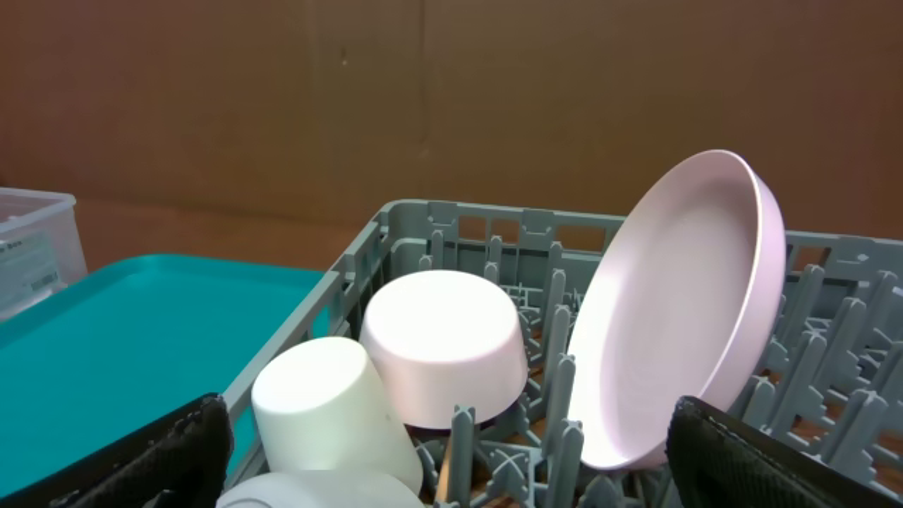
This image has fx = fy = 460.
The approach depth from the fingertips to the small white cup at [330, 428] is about 0.079m.
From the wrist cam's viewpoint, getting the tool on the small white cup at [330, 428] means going down.
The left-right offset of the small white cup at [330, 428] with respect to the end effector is 0.052m to the left.
